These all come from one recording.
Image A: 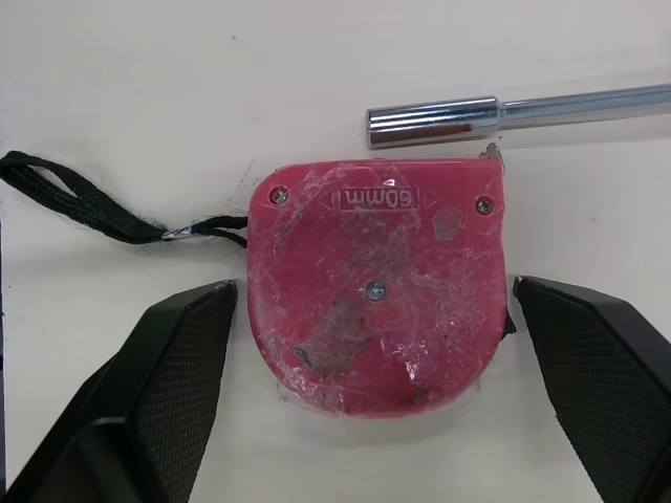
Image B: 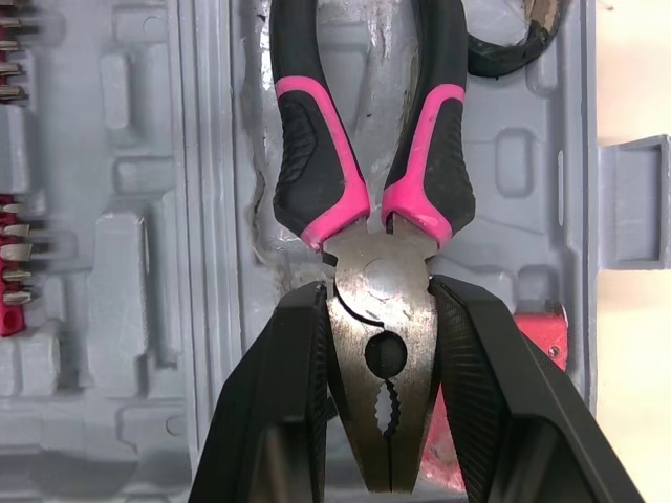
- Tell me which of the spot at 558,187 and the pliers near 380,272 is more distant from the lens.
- The spot at 558,187.
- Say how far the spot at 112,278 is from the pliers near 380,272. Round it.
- ~10cm.
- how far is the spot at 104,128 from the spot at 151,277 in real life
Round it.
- ~6cm.
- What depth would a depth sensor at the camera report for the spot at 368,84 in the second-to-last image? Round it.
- ~11cm.
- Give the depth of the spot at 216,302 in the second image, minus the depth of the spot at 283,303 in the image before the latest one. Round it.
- 5cm.
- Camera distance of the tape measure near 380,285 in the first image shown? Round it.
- ~8cm.
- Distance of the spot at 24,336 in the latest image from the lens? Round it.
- ~14cm.
